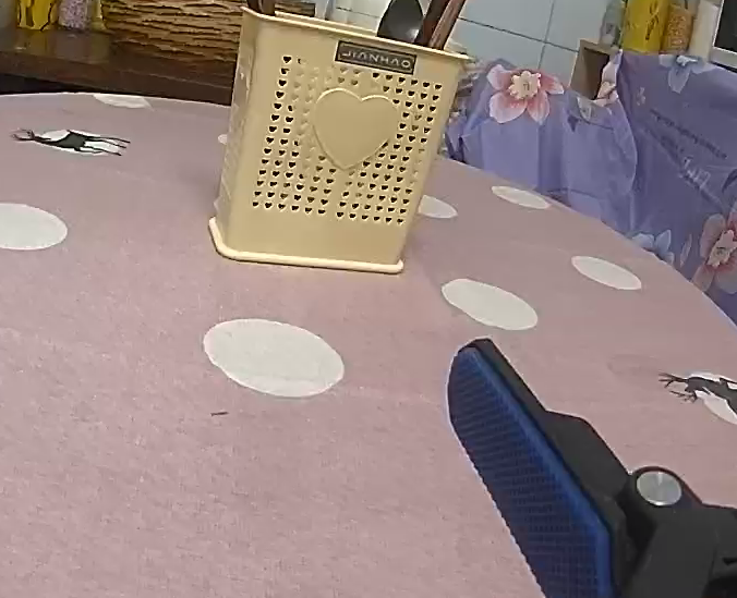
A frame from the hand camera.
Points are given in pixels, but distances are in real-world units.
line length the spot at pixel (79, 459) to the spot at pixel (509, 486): 180 millimeters
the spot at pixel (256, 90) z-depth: 372 millimeters
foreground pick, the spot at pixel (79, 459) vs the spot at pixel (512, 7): the spot at pixel (79, 459)
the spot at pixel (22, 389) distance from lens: 249 millimeters
